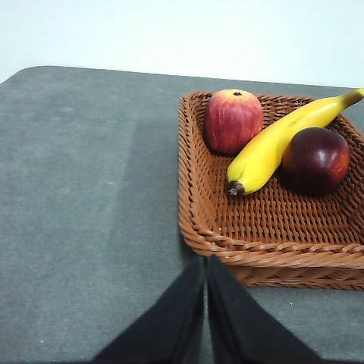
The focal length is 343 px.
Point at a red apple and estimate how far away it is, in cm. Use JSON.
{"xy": [233, 120], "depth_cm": 38.0}
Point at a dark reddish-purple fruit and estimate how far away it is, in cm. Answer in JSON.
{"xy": [316, 159], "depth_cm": 32.9}
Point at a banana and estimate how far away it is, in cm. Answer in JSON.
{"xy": [284, 136], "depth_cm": 37.2}
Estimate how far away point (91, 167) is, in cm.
38.8
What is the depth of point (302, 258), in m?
0.215
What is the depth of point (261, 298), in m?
0.257
